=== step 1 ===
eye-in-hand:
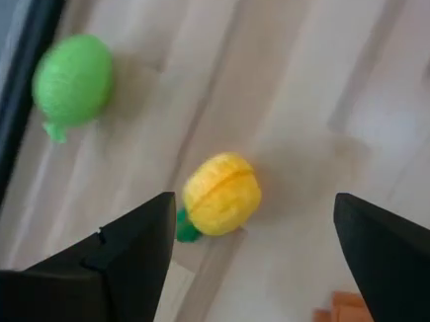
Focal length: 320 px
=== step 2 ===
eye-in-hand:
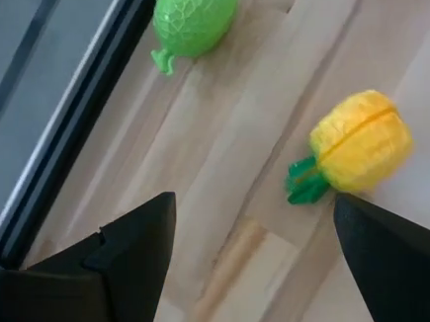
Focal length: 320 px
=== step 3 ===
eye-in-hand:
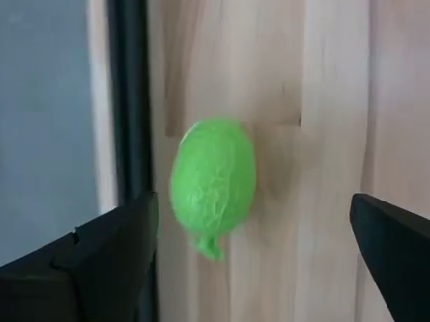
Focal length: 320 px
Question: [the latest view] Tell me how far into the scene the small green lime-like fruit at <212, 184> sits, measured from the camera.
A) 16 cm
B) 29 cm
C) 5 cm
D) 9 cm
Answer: A

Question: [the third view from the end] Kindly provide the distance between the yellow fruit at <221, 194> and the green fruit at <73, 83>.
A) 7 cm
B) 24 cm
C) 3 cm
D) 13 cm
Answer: D

